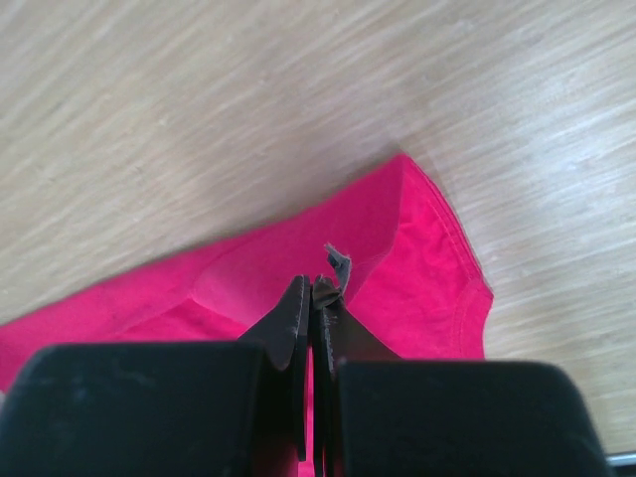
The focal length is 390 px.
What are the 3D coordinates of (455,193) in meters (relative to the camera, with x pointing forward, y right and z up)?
(0.302, 0.106, 0.035)

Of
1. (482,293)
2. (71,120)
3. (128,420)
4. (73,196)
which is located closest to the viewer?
(128,420)

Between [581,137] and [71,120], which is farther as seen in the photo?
[71,120]

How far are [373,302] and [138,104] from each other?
275 mm

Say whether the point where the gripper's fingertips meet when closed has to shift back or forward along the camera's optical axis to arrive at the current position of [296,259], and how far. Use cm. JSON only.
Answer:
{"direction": "forward", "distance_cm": 18.8}

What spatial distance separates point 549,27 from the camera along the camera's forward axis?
251mm

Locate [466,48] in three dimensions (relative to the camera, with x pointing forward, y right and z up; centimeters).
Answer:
(26.8, 10.2, 13.2)

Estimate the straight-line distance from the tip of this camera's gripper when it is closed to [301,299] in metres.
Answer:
0.033

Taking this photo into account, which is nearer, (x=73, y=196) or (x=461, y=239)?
(x=461, y=239)

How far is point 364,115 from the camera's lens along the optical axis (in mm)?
301

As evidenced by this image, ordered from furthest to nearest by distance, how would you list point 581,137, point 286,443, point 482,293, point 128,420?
point 482,293, point 581,137, point 286,443, point 128,420

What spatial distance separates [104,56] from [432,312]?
1.203 ft

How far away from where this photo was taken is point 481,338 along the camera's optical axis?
0.331 m

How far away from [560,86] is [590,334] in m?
0.194

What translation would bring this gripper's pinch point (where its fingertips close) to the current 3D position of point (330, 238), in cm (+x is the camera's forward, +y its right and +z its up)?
(17.6, 1.2, 1.7)

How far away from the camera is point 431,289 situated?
0.326 metres

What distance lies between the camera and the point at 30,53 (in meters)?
0.362

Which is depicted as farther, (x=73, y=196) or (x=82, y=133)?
(x=73, y=196)

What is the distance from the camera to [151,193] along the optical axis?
14.86 inches

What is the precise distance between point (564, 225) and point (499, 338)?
0.356ft

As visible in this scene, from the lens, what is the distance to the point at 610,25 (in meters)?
0.243

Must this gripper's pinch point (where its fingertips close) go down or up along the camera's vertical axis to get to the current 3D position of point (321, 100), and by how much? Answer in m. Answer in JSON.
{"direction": "up", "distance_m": 0.126}

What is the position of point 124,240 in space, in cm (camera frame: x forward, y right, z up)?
(40.6, -20.5, -0.3)

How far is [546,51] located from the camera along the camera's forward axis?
0.840 ft

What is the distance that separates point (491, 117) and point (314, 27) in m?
0.146

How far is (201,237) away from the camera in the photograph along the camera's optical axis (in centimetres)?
37.9

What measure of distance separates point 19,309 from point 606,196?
63.6 cm
